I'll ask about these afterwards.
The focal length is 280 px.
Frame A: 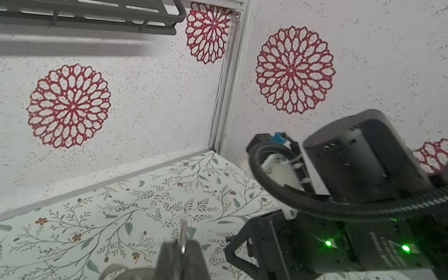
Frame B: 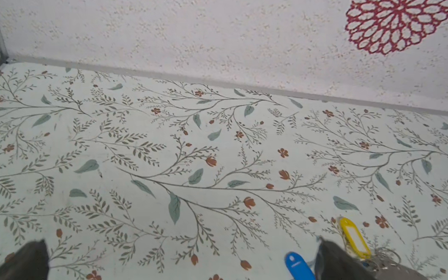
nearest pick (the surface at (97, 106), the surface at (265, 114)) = the surface at (97, 106)
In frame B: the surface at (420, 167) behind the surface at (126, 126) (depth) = 7.3 cm
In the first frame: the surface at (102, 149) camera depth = 63.1 cm
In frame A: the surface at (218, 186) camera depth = 72.0 cm
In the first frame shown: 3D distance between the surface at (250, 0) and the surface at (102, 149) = 53.5 cm
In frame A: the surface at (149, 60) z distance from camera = 63.1 cm
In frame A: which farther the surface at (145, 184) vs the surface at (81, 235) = the surface at (145, 184)
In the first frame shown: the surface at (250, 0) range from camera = 75.7 cm
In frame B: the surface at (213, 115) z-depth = 49.1 cm
